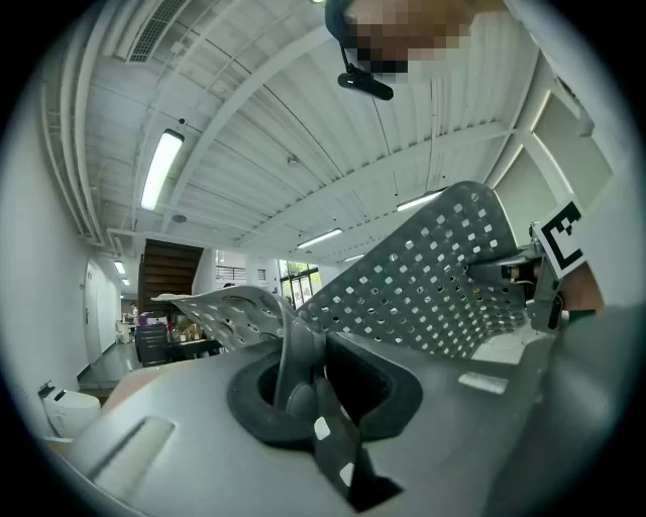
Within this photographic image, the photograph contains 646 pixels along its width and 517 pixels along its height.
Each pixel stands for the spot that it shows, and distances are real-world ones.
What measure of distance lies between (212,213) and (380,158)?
2.661 metres

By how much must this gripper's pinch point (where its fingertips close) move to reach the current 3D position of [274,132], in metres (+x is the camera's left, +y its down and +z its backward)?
(0.489, -1.258, -1.086)

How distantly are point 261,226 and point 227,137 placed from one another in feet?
6.002

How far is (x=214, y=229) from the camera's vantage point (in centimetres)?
260.9

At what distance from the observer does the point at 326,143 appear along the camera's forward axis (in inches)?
57.12

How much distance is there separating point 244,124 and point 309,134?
63.1cm

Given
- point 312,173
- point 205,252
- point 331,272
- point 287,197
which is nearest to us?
point 312,173

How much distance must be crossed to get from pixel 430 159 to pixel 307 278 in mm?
6024

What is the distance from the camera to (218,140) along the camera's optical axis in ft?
3.557

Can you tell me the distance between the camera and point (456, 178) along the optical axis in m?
2.225

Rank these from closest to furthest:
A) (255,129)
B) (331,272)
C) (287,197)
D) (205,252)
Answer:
(255,129) → (287,197) → (205,252) → (331,272)

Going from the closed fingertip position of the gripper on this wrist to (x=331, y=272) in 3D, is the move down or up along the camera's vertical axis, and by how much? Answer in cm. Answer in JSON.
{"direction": "down", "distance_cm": 57.0}

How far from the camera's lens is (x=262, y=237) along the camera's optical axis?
11.046 ft

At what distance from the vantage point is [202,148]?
0.951m

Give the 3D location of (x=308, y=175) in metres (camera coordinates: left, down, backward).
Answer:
(0.207, -1.095, -1.885)

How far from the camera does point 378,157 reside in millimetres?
1729

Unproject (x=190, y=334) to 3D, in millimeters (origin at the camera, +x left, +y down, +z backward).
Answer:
(2092, 1215, -1786)

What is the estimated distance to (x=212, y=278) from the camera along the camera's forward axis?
2713 mm

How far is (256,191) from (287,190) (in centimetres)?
43.4

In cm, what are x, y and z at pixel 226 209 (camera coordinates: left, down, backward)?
(156.1, -76.9, -215.6)

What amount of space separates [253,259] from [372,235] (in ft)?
11.669

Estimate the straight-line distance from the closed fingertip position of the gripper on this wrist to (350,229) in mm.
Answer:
3961

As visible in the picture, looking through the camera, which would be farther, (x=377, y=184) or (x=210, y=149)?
(x=377, y=184)

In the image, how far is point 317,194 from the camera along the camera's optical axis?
7.293ft

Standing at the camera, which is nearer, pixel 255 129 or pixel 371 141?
pixel 255 129

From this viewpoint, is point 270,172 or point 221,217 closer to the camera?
point 270,172

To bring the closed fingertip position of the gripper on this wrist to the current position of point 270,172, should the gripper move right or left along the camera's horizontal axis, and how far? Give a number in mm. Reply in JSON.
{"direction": "left", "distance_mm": 672}
